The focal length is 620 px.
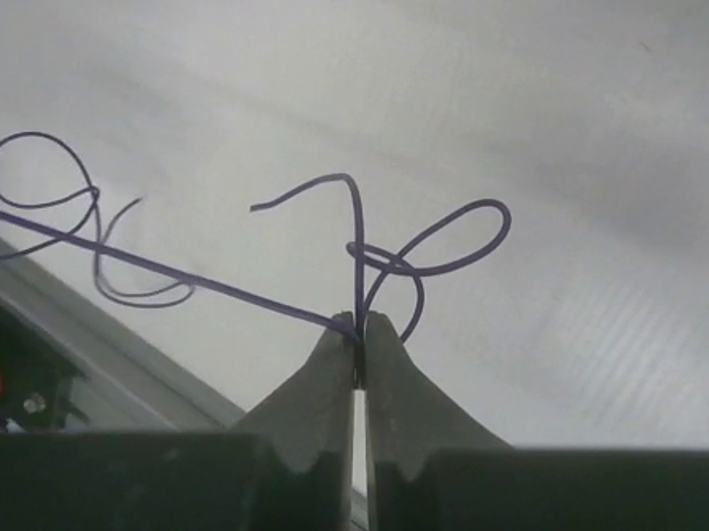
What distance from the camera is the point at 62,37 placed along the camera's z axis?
33.8cm

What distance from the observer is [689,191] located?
0.689 feet

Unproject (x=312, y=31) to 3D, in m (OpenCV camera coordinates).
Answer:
(-0.018, -0.102, 0.266)

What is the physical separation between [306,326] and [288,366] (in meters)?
0.025

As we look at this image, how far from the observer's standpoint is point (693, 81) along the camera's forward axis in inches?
8.01

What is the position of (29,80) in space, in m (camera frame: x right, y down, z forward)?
(-0.189, -0.108, 0.359)

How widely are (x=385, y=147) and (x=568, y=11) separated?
0.087 metres

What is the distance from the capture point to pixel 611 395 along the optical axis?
0.776 feet

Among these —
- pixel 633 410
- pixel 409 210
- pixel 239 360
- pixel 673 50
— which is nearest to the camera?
pixel 673 50

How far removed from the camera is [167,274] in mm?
338

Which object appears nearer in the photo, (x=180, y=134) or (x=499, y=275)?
(x=499, y=275)

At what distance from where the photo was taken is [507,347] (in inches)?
9.95

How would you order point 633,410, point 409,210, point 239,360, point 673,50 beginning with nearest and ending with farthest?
point 673,50 < point 633,410 < point 409,210 < point 239,360

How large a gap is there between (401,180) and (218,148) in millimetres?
99

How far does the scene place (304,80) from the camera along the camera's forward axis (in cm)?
27.3

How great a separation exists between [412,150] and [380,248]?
0.045 m

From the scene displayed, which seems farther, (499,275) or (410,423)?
(499,275)

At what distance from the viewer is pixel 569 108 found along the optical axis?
0.732ft

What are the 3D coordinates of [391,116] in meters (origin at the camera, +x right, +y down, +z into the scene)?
(0.016, -0.063, 0.257)

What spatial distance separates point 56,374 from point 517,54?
0.331 meters

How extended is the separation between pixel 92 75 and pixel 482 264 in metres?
0.234

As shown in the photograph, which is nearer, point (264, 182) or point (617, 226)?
point (617, 226)

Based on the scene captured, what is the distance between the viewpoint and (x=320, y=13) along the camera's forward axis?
26.2 centimetres
